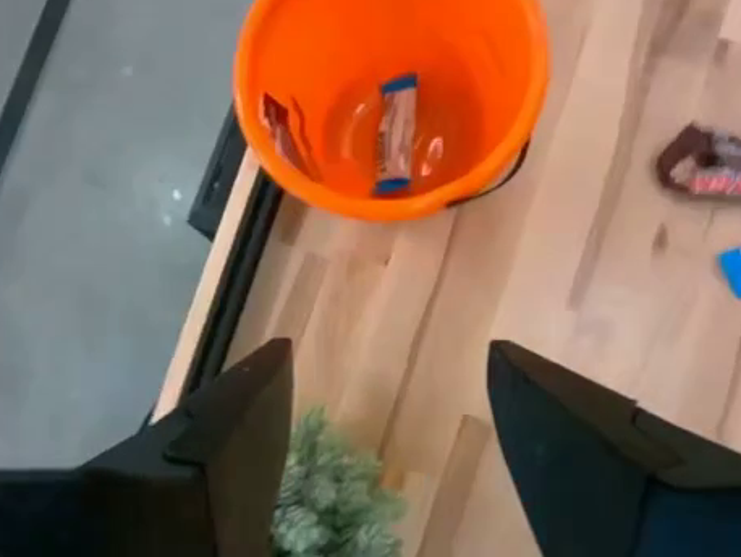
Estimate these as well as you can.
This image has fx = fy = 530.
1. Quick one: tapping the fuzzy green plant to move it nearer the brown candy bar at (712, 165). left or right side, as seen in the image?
left
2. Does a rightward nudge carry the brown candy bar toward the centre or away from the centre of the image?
away from the centre
